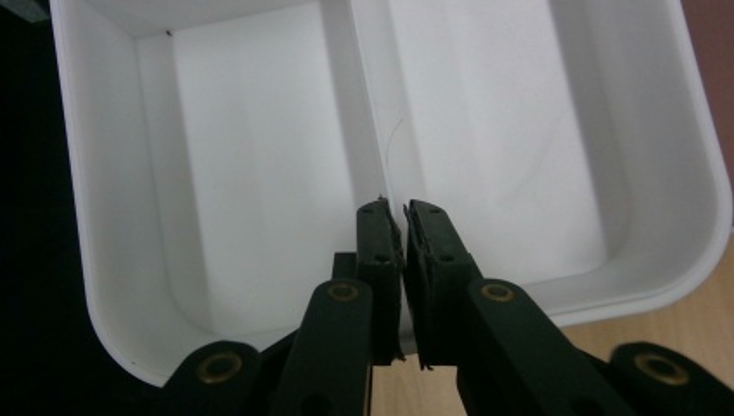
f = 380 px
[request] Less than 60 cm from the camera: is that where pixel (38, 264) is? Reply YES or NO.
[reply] YES
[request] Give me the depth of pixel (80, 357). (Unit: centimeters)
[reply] Roughly 24.3 cm.
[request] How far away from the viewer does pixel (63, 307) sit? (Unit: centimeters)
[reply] The depth is 24.7 cm.
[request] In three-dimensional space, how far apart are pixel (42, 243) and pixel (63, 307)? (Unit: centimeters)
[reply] ~4.6 cm
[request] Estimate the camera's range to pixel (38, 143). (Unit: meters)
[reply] It's roughly 0.261 m from the lens.
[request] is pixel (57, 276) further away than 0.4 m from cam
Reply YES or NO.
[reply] NO
